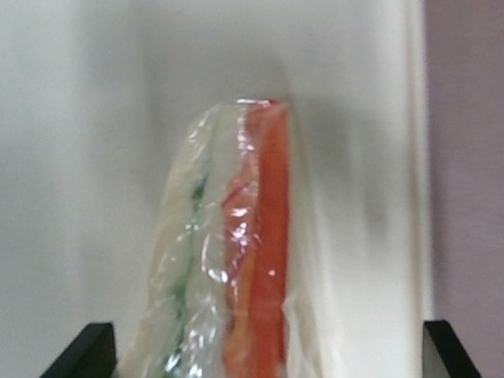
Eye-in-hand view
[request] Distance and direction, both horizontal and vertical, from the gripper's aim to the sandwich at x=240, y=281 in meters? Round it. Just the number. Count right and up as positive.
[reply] (-0.01, 0.02)
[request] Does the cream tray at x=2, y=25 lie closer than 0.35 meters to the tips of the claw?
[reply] yes
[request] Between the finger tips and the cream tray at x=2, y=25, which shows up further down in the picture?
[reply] the finger tips
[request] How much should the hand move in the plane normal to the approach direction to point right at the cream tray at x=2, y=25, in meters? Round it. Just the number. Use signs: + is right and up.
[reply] (-0.13, 0.10)
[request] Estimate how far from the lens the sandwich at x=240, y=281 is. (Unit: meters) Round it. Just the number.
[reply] 0.14
